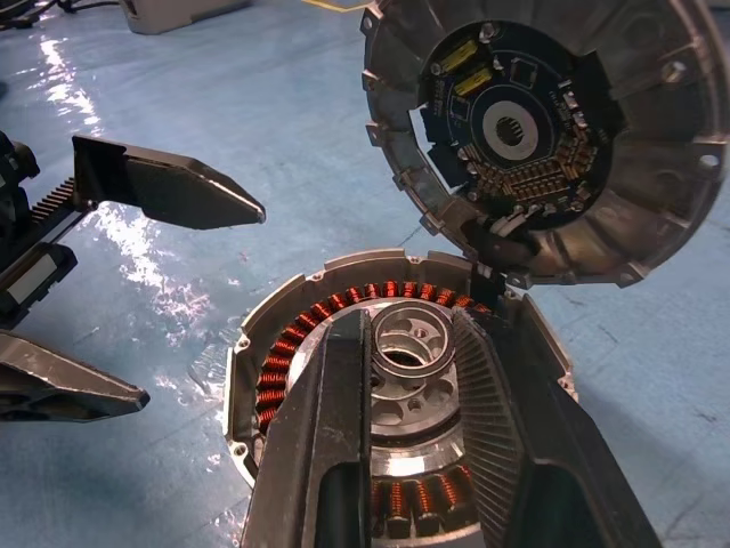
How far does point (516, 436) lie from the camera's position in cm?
6.3

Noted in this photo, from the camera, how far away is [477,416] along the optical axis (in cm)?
7.8

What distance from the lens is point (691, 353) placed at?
0.155m

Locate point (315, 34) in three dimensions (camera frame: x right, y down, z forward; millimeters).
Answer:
(-53, -278, 518)

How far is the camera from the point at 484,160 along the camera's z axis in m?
0.126

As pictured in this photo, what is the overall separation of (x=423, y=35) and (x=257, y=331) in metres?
0.095

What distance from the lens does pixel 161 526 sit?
130 mm

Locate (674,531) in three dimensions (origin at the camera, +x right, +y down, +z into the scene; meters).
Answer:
(0.080, 0.066, 0.116)

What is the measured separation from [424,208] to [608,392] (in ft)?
0.278

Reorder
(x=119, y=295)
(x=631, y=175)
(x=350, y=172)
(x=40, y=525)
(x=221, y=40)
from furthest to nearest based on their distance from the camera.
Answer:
(x=221, y=40), (x=350, y=172), (x=119, y=295), (x=40, y=525), (x=631, y=175)

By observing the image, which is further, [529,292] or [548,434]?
[529,292]

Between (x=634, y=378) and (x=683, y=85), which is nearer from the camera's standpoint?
(x=683, y=85)

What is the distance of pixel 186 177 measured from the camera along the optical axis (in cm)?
15.7

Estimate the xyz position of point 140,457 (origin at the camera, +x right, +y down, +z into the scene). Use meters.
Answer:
(-0.072, 0.059, 0.147)

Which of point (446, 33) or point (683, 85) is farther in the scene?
point (446, 33)

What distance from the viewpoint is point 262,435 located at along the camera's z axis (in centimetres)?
12.0

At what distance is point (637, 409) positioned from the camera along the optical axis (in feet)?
0.464

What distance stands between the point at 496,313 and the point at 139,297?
15.9cm

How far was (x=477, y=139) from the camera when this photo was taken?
123mm

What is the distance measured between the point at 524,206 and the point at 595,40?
0.047 meters

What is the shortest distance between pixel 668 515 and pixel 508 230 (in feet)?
0.283

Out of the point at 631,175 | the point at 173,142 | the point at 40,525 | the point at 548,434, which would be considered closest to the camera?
the point at 548,434

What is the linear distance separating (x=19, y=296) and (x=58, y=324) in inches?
2.16
